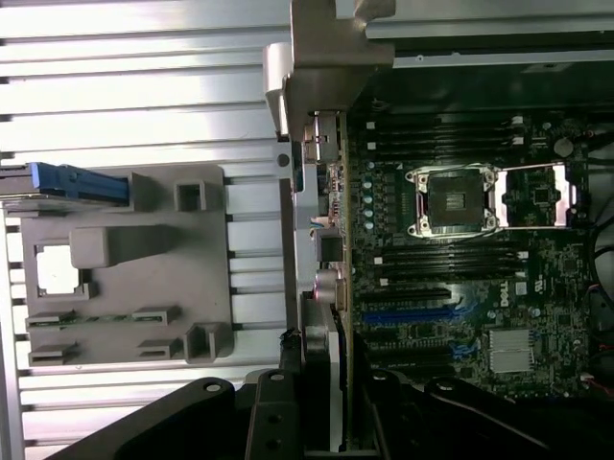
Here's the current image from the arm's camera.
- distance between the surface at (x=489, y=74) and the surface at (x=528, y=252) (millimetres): 209
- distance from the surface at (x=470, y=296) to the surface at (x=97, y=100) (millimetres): 450
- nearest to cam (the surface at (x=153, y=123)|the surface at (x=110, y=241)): surface at (x=110, y=241)
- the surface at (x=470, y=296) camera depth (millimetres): 394
